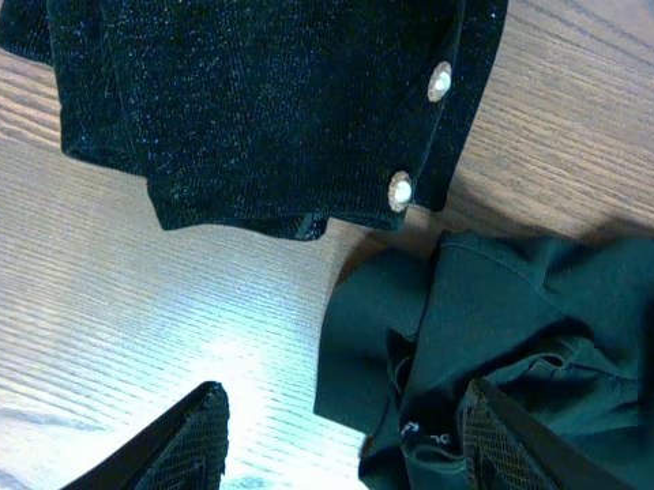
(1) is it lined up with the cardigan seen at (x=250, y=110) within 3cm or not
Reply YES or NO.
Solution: NO
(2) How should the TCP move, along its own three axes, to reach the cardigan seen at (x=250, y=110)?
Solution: 5.3cm left, 2.7cm up, 21.1cm forward
